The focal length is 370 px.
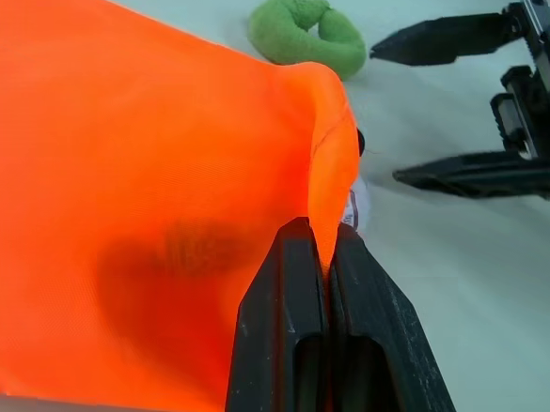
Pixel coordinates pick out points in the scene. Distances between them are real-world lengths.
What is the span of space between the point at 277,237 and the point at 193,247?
1.48 inches

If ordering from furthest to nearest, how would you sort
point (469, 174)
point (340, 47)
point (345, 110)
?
point (340, 47), point (469, 174), point (345, 110)

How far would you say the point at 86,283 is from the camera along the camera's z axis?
0.10 m

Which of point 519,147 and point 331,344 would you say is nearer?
point 331,344

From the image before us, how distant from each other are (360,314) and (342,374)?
0.01 metres

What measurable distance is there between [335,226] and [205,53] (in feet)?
0.37

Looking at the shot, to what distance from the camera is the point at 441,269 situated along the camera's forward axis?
0.19 meters

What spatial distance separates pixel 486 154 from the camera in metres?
0.17

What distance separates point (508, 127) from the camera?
190 mm

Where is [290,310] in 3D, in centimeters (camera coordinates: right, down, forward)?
(0.3, 1.8, 6.2)

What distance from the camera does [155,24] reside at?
0.17 metres

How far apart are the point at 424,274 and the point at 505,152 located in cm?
7.0

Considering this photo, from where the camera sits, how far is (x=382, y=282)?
6.9cm

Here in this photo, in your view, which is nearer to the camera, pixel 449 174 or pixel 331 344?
pixel 331 344

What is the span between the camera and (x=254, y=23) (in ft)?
0.76

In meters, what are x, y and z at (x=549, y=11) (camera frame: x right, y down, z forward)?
(0.135, -0.096, 0.178)

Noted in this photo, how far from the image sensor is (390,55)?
209mm
